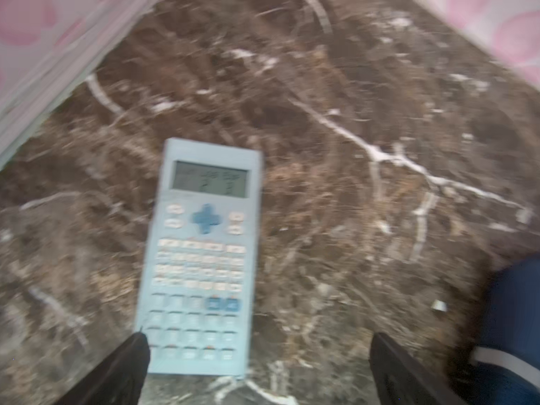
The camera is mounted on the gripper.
Question: How wide does the pale blue calculator near (200, 256) measure?
Answer: Approximately 0.082 metres.

Question: What's the distance to the pale blue calculator near (200, 256) from the camera position?
Answer: Approximately 0.177 metres.

